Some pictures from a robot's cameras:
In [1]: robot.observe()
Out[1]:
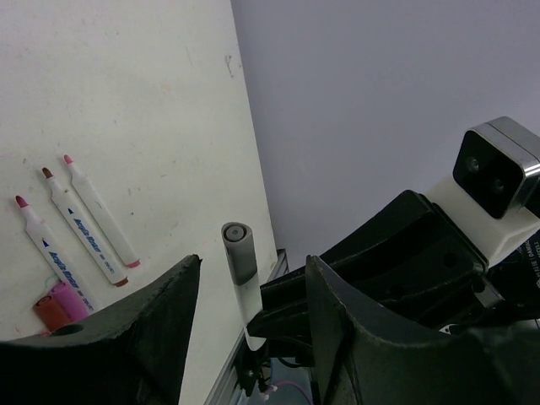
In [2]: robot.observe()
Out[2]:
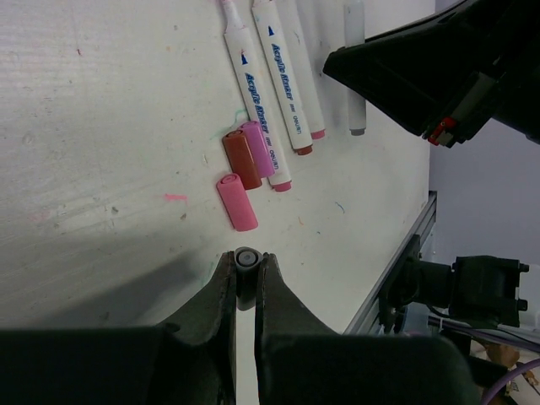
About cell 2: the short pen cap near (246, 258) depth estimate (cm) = 12.9
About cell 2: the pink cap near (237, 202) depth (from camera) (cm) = 16.8
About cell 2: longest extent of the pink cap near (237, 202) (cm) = 3.2
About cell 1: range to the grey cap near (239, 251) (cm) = 13.0
